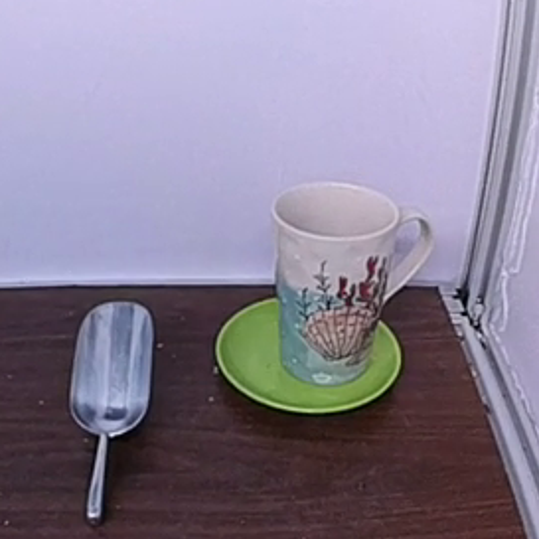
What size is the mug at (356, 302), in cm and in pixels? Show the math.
Physical size ≈ 14.8 cm
Edges: (351, 185), (360, 374)
Size in the image = √((360 − 351)² + (374 − 185)²) = 189 px
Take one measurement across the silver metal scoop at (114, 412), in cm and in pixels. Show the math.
Physical size ≈ 5.3 cm
Edges: (71, 410), (144, 415)
Size in the image = √((144 − 71)² + (415 − 410)²) = 73 px
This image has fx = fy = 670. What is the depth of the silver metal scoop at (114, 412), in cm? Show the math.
Depth = focal length × physical size ÷ size in the image = 670 × 5.3 ÷ 73 = 48.6 cm
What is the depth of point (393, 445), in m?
0.476
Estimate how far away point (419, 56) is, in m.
0.506
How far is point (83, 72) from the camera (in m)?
0.548
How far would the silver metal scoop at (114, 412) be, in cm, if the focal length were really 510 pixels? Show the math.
Depth = focal length × physical size ÷ size in the image = 510 × 5.3 ÷ 73 = 37.0 cm
